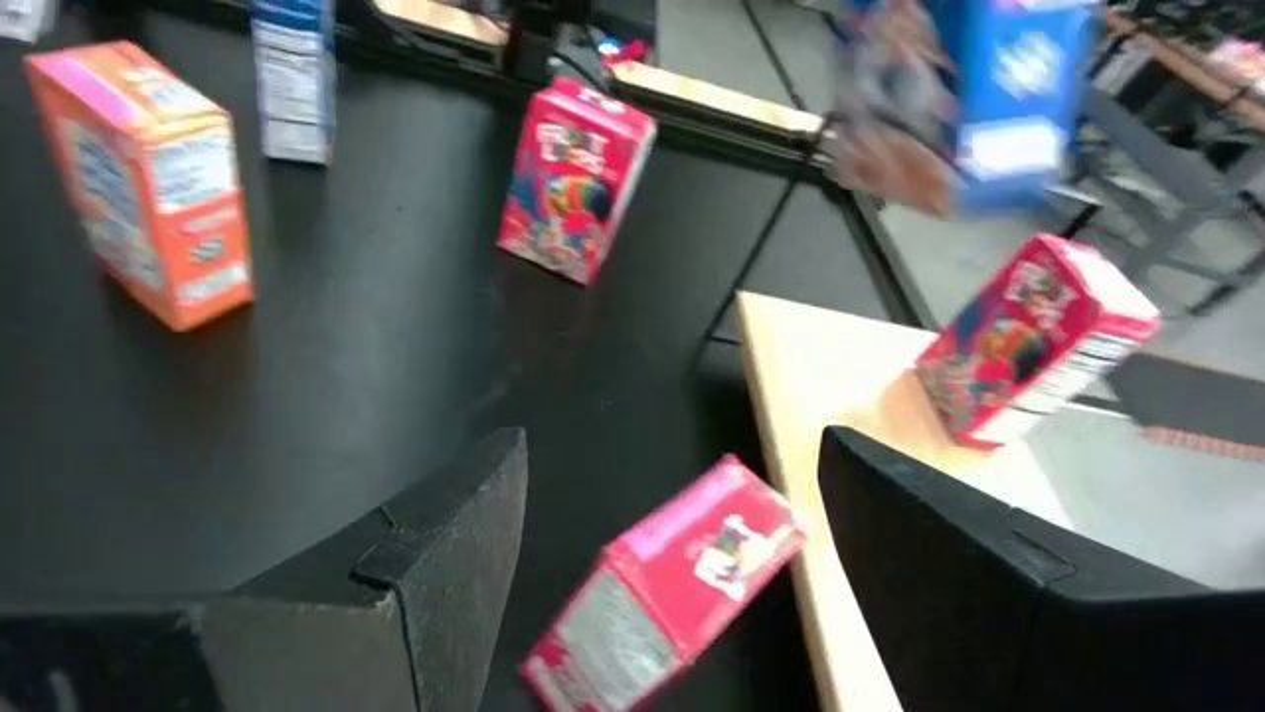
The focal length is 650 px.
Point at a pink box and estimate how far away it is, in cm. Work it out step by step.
Location: (686, 566)
Edges: (606, 547), (709, 643)
Apparent span = sqrt((709 - 606)^2 + (643 - 547)^2) = 141 px
Real span ≈ 4.2 cm
Distance from the camera = focal length * real span / apparent span = 650 * 4.2 / 141 = 19.4 cm
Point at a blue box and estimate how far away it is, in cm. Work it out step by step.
Location: (959, 70)
Edges: (835, 107), (1078, 107)
Apparent span = 1078 - 835 = 243 px
Real span ≈ 8.5 cm
Distance from the camera = focal length * real span / apparent span = 650 * 8.5 / 243 = 22.7 cm
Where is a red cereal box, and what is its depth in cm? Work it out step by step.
Location: (1060, 317)
Edges: (948, 431), (1113, 266)
Apparent span = sqrt((1113 - 948)^2 + (431 - 266)^2) = 233 px
Real span ≈ 13.3 cm
Distance from the camera = focal length * real span / apparent span = 650 * 13.3 / 233 = 37.1 cm
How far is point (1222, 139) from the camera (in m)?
2.94
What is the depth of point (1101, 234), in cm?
318.3
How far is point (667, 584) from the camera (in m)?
0.20
